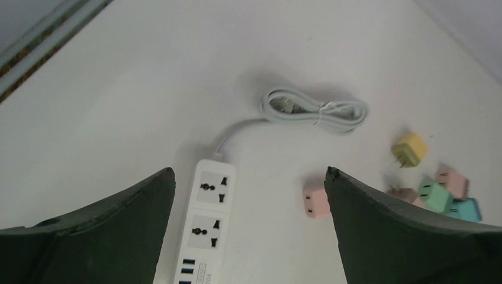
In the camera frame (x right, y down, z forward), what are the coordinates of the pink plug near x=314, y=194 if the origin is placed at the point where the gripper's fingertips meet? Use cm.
(8.6, 5.2, 19.4)
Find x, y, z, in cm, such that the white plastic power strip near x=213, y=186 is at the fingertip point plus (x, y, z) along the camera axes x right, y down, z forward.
(-4.4, 3.3, 14.9)
